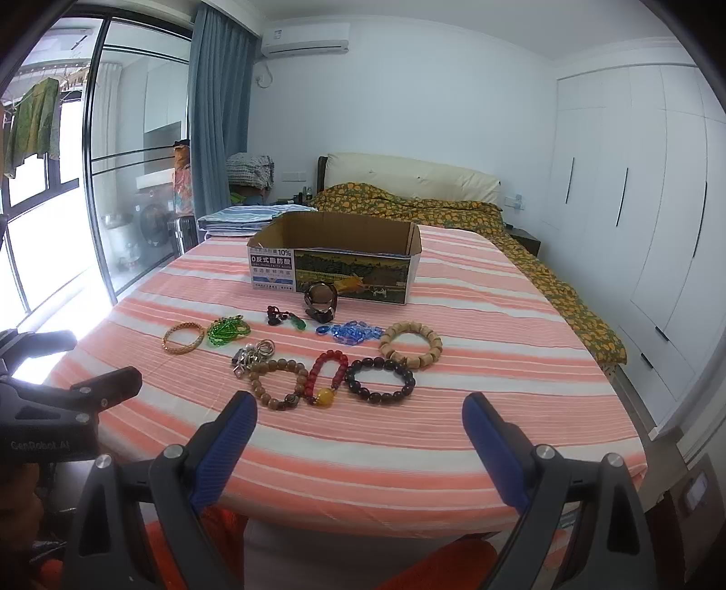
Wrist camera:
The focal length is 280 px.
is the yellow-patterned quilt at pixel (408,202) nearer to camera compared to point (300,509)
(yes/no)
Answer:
No
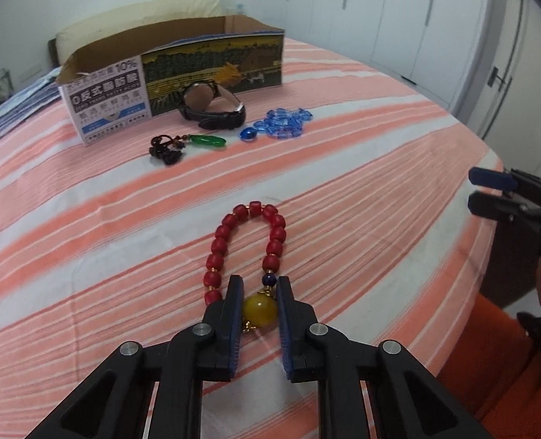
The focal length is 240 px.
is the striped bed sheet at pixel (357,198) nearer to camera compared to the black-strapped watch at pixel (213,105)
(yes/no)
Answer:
Yes
